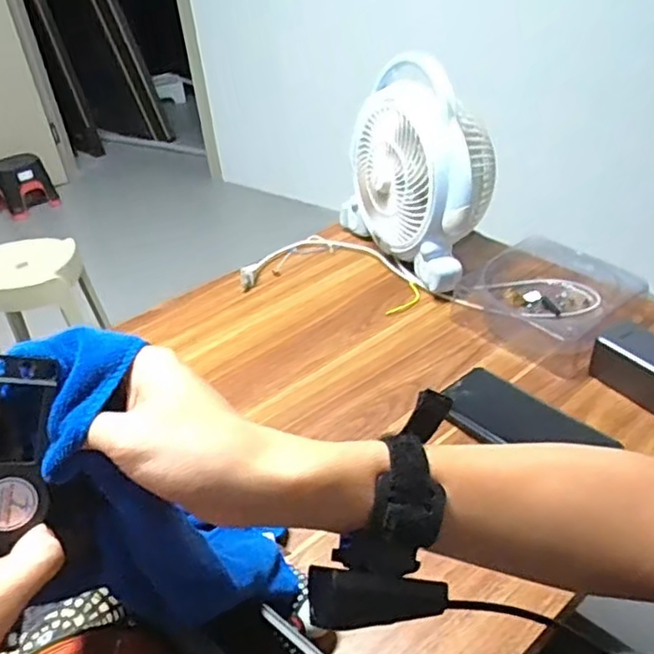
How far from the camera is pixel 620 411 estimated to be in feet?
2.03

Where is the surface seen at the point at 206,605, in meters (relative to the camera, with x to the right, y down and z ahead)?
(-0.072, 0.165, 0.369)

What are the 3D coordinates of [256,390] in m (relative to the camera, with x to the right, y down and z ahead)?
(-0.079, 0.071, 0.694)

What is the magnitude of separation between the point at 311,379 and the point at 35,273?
110.1cm

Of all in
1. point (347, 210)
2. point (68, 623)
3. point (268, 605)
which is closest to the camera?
point (268, 605)

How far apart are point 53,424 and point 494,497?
22.9 centimetres

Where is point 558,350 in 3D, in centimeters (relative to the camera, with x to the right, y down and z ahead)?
(24.7, 2.5, 66.7)

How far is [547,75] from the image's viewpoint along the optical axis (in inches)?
49.56

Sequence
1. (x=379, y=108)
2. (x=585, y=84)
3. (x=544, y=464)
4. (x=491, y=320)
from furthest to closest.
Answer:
(x=585, y=84), (x=379, y=108), (x=491, y=320), (x=544, y=464)

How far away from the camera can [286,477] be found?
0.29 metres

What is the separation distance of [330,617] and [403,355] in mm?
426

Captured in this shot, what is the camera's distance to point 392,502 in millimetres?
301

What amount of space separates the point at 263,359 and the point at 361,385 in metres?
0.13

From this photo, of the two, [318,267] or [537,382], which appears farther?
[318,267]

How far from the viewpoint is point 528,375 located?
69.1 cm

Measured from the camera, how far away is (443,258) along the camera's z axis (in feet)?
2.63

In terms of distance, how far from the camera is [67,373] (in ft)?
1.01

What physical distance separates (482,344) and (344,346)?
161 millimetres

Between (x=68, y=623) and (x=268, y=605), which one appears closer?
(x=268, y=605)

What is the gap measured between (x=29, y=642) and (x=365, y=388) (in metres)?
0.38

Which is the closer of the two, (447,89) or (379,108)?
(447,89)

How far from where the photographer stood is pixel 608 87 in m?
0.96

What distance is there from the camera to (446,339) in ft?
2.40
